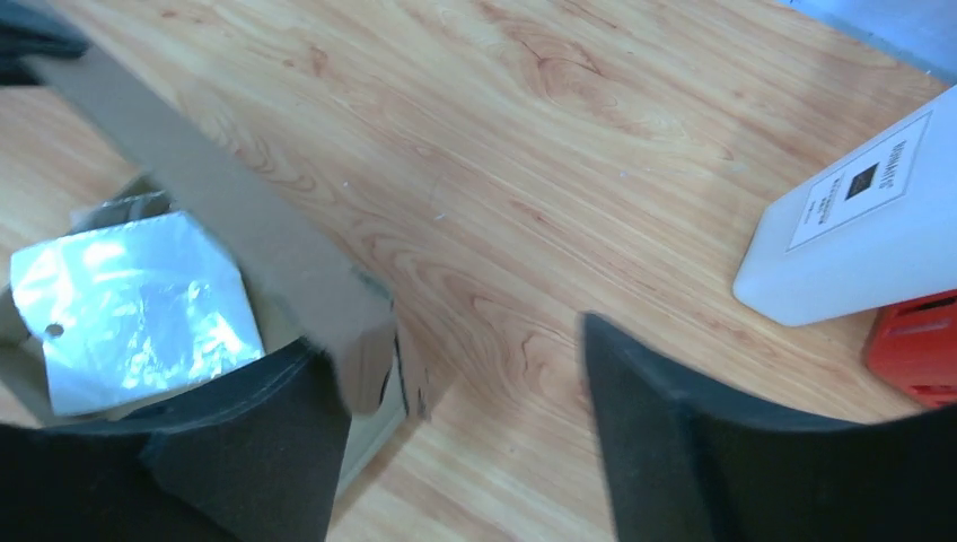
### If the goal is to get the box located at (167, 146) farther from the photo's vertical midline, should I tap its right or left side?
right

### Suppose the lens faces south horizontally: is the box located at (167, 146) more to the west or east of the image centre?
east

### Rotate the picture 90 degrees clockwise: which edge, top or bottom, is the white bottle located at (852, 251) now closer to?
bottom

